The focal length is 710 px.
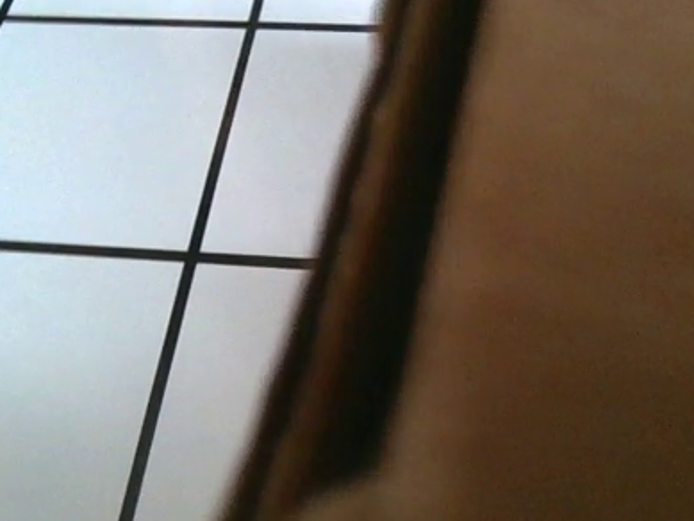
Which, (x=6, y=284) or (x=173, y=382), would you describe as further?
(x=6, y=284)

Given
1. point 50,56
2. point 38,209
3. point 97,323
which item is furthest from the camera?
point 50,56

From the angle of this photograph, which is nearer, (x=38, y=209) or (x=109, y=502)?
(x=109, y=502)

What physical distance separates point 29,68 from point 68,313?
10.6 cm

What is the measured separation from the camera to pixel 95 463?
7.39 inches

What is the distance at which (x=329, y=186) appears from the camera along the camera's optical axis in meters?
0.225

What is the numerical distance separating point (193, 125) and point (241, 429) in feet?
0.356

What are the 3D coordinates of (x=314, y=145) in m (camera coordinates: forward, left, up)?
(0.234, 0.010, 0.038)

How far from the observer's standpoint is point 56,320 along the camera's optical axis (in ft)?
0.689

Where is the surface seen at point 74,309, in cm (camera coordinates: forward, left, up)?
(21.1, 8.0, -1.4)

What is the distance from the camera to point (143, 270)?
0.216 meters

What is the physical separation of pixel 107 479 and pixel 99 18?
177mm

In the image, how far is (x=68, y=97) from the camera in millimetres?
255

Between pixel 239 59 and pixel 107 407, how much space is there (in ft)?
0.431

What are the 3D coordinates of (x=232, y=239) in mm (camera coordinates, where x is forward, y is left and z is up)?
(219, 35, 6)

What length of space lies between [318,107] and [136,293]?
0.284 ft

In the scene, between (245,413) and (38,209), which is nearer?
(245,413)

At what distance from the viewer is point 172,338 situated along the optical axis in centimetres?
20.4

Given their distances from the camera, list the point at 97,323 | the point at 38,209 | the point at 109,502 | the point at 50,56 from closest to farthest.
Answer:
the point at 109,502
the point at 97,323
the point at 38,209
the point at 50,56

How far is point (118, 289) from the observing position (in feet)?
0.700

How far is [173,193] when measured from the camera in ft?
0.753

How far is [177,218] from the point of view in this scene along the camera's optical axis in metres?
0.225

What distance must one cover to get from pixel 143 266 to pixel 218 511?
0.078 meters
